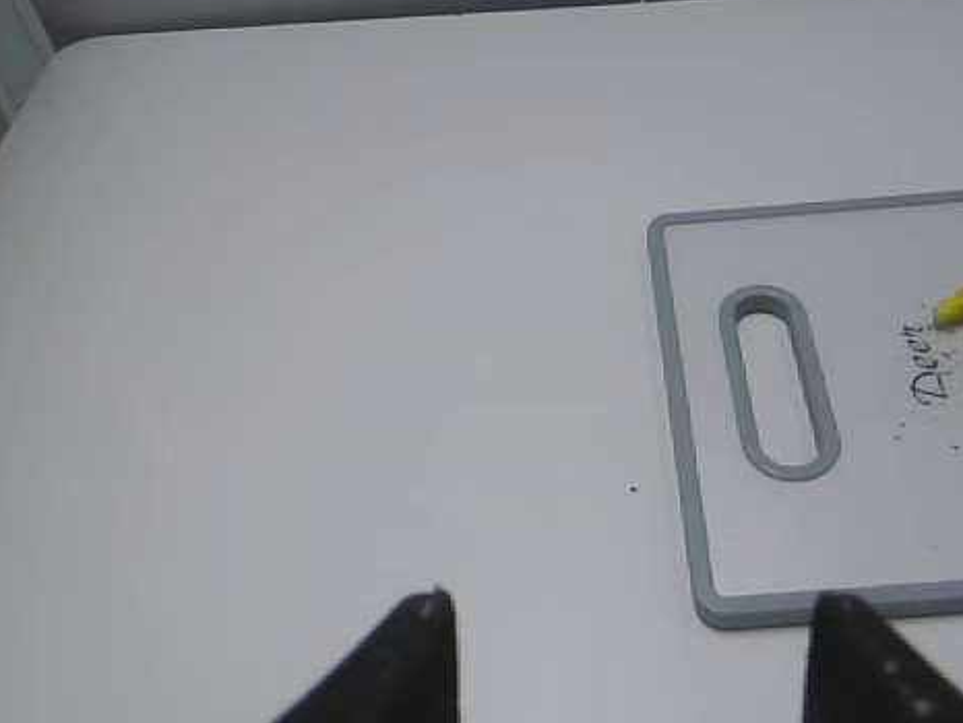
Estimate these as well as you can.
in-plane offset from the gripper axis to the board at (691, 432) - right: 3 cm; down: 9 cm
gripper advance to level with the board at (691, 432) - 29 cm
